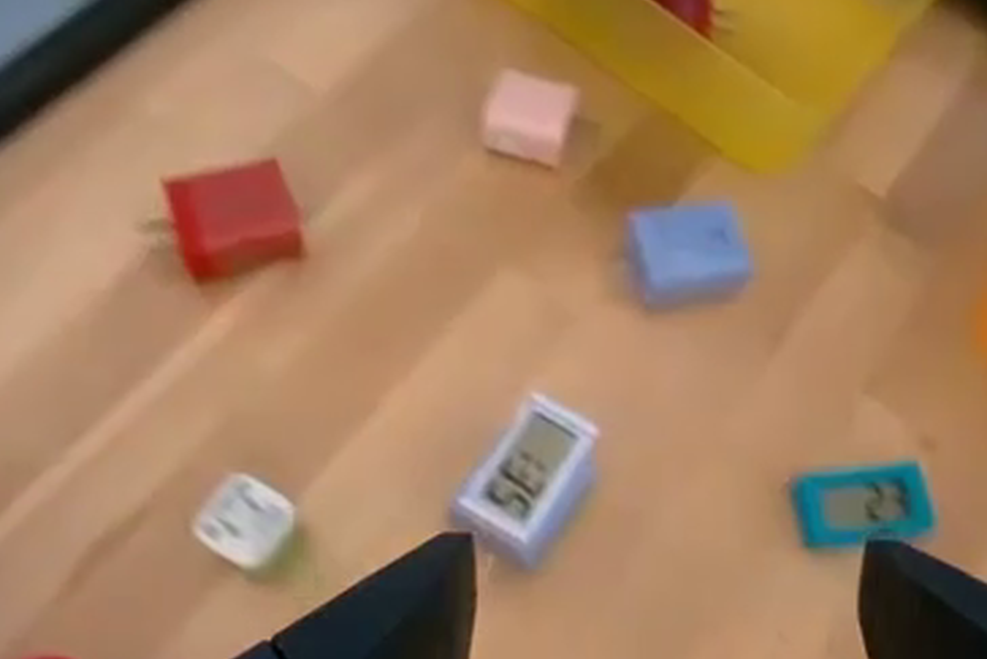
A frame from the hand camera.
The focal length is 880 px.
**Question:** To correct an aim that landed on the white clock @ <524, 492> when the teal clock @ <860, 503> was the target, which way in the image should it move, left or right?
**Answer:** right

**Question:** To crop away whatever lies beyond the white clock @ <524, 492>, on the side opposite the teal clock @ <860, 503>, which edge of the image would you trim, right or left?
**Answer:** left

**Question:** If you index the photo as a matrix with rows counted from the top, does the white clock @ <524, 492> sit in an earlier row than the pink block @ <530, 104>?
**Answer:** no

